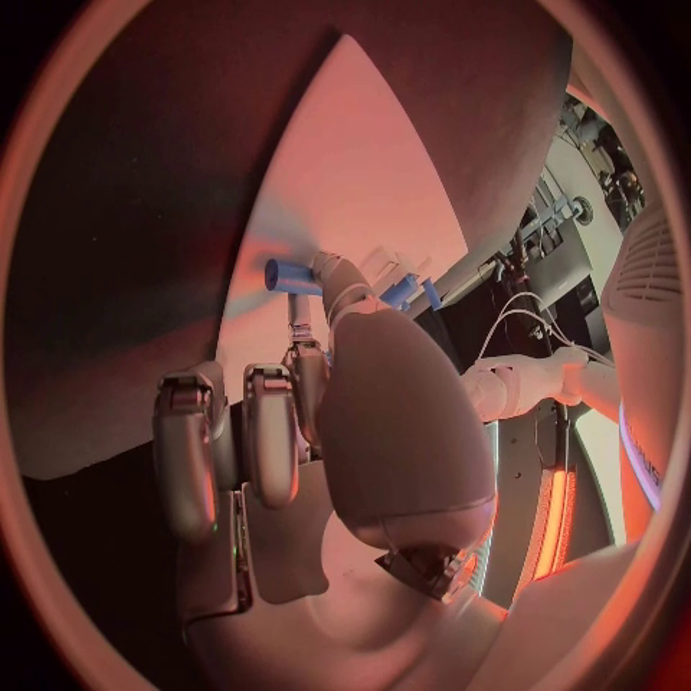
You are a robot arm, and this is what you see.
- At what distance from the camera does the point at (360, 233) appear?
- 12.7 cm
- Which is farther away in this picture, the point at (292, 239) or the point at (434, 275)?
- the point at (434, 275)
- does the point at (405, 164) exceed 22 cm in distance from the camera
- nope
